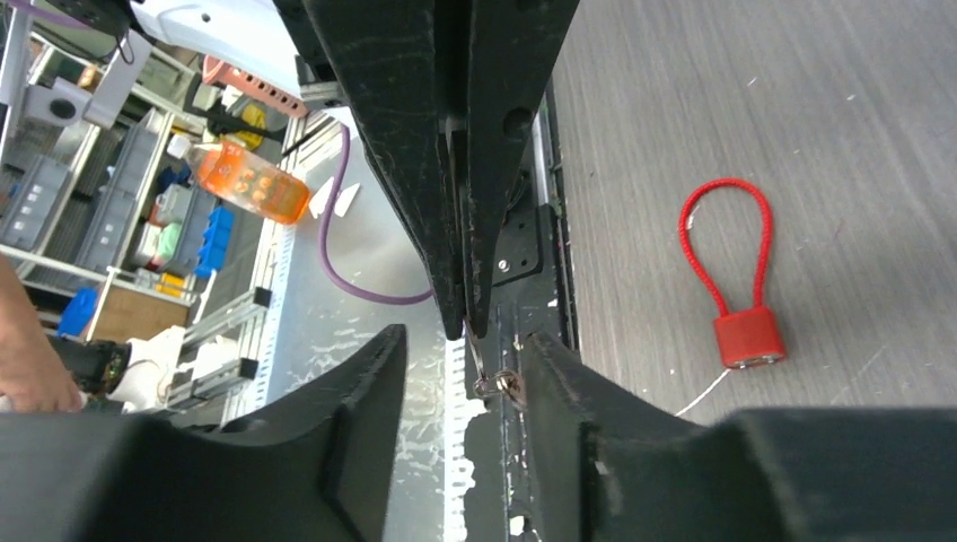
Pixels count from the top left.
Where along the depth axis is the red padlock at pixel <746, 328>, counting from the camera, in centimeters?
It's about 29.4 cm away.
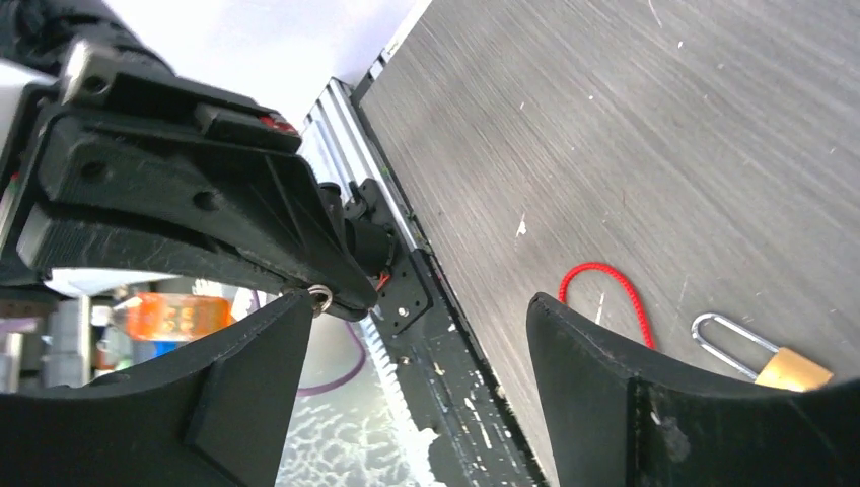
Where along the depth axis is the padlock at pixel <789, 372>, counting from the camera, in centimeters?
It's about 25.3 cm away.
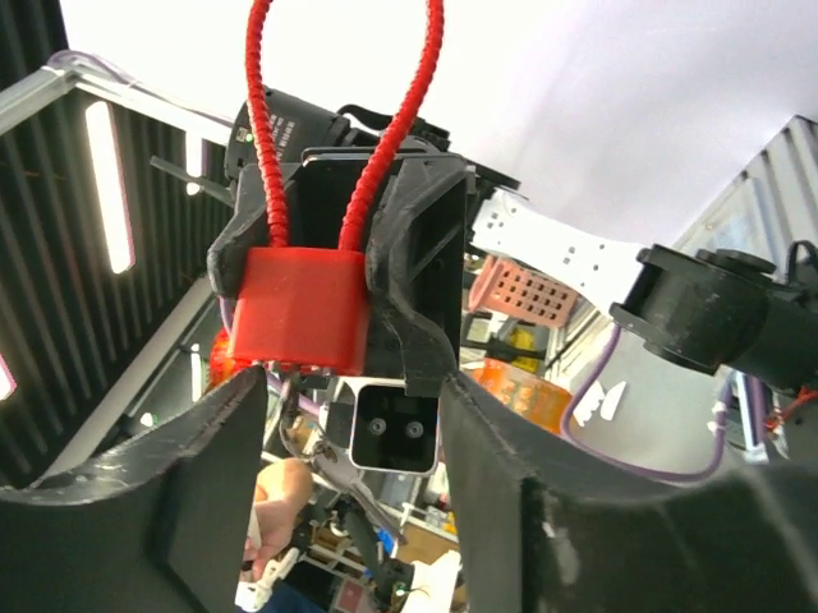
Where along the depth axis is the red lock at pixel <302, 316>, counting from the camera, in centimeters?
It's about 13.4 cm away.
